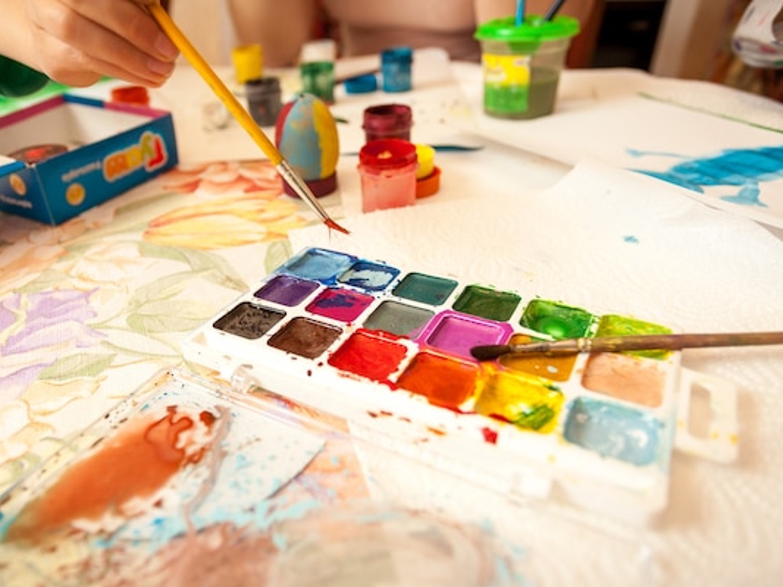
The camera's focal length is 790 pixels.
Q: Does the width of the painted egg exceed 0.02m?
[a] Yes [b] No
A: a
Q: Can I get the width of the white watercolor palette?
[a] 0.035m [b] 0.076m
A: b
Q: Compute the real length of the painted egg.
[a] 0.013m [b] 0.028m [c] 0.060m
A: c
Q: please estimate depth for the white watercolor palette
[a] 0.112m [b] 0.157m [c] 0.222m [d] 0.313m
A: d
